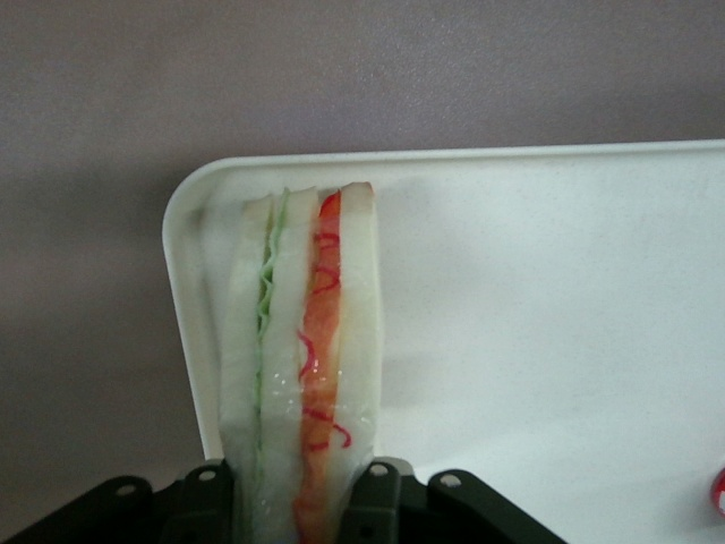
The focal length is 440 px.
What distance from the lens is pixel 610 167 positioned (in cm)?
18.8

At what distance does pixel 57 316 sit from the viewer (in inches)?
7.91

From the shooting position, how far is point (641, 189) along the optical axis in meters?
0.192

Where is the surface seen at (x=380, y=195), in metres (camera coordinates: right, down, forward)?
(0.006, -0.035, 0.188)

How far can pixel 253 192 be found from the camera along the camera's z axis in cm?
18.4

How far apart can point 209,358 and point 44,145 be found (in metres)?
0.112

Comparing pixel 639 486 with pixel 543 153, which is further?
pixel 639 486

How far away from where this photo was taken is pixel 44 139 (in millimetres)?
177

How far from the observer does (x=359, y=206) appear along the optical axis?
14.2 centimetres

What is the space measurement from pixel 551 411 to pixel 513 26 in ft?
0.592

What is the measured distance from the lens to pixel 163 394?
216 millimetres

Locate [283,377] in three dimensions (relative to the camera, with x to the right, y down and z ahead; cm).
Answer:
(-2.1, 2.6, 11.4)

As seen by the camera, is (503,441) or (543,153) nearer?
(543,153)

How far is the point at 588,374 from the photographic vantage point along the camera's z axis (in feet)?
0.722

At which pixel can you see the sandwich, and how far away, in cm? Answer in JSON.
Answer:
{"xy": [300, 374], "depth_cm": 11.4}

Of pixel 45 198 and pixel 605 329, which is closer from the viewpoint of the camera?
pixel 45 198

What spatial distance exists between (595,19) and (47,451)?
320mm

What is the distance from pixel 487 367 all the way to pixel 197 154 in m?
0.165
